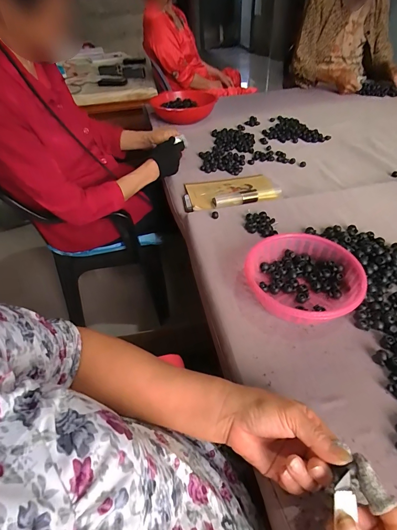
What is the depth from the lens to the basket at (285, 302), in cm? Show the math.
Edge pixels: (244, 275), (366, 275)
True size parallel to the image plane ≈ 18.9 cm
Apparent size = 366 − 244 = 122 px
Focal length ≈ 300 px
Distance from the camera = focal length × true size / apparent size = 300 × 18.9 / 122 = 46.5 cm
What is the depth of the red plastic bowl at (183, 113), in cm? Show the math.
Edge pixels: (149, 101), (216, 101)
True size parallel to the image plane ≈ 24.6 cm
Apparent size = 216 − 149 = 67 px
Distance from the camera = focal length × true size / apparent size = 300 × 24.6 / 67 = 110.1 cm
